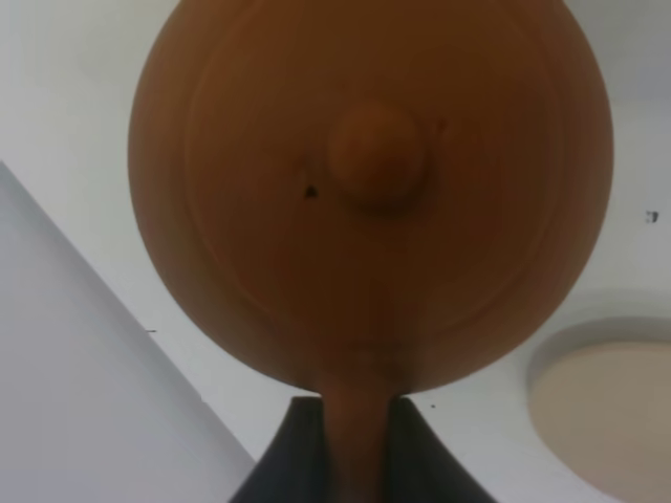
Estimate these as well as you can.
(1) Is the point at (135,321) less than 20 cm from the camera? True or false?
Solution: false
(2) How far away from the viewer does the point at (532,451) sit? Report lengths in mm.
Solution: approximately 312 mm
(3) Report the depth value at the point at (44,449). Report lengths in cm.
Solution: approximately 35.6 cm
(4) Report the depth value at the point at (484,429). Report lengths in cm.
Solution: approximately 31.5 cm
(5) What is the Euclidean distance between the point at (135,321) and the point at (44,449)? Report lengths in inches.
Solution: approximately 3.3 in
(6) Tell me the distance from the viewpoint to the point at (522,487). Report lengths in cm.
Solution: approximately 33.9 cm
